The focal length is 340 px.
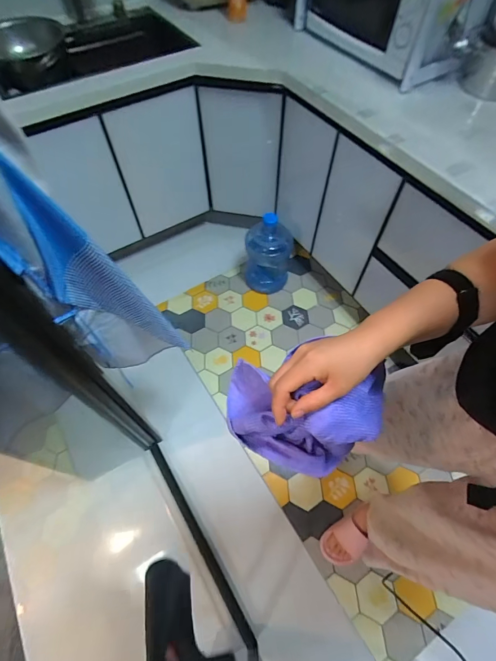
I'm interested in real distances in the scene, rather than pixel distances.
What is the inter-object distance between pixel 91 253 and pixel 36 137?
79.5 centimetres

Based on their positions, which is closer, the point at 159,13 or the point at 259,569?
the point at 259,569

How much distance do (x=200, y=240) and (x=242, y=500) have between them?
1.261 metres

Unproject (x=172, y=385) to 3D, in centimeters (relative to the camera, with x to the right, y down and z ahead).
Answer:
(-29.0, 21.0, 131.7)

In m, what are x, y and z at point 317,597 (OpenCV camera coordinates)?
(0.204, 0.784, 1.004)

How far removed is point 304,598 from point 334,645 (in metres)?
0.173

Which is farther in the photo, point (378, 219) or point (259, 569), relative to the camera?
point (378, 219)

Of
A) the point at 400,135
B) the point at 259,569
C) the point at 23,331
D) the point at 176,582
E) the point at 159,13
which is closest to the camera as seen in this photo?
the point at 176,582

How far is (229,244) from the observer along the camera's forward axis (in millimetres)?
1913

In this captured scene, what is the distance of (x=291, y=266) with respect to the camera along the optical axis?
64.61 inches

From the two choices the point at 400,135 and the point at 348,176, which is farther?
the point at 348,176

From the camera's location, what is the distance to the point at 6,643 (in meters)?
0.938

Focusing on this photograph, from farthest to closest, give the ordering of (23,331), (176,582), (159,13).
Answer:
(159,13) > (23,331) > (176,582)

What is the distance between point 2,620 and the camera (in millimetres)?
952

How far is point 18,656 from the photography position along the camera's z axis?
94.3 cm

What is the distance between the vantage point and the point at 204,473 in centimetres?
119.4

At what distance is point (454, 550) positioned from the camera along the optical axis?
1.758 feet

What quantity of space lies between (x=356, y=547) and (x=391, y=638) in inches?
8.84

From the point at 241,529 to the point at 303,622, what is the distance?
294mm

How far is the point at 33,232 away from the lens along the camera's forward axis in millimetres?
475

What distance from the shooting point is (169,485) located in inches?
44.86

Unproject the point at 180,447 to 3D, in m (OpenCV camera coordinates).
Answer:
(-0.239, 0.417, 1.218)

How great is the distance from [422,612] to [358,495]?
0.320 m
